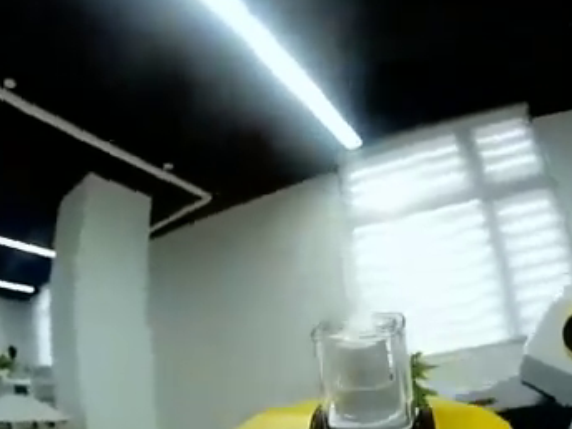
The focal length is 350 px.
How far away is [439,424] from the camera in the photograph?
0.254 ft

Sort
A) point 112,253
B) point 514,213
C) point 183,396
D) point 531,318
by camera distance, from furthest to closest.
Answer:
1. point 183,396
2. point 112,253
3. point 514,213
4. point 531,318

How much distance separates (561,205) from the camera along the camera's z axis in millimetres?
1948

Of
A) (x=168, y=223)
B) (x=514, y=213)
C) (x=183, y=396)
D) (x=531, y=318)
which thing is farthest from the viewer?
(x=168, y=223)

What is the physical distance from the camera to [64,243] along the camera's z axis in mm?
2600

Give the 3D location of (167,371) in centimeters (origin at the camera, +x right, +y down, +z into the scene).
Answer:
(-135.9, 162.3, 339.9)

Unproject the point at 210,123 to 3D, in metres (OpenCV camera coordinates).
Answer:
(-0.586, -0.674, 2.559)

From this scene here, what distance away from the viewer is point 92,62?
1808 mm

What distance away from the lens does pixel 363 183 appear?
9.353 feet

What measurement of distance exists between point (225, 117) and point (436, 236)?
1.79 meters

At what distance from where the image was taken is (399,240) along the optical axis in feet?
8.38

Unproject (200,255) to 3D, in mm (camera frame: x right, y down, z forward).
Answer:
(-894, 402, 3565)

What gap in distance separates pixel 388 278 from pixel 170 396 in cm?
263.3

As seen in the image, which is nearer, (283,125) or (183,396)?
(283,125)

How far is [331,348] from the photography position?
102 mm

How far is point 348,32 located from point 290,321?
2.20m

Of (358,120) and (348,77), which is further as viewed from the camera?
(358,120)

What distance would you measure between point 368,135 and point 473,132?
0.88m

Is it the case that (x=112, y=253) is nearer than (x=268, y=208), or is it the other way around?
(x=112, y=253)

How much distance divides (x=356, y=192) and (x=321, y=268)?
27.09 inches

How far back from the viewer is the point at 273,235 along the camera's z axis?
3146 millimetres

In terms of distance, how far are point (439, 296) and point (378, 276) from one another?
0.49m

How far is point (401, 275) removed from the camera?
246.2 centimetres
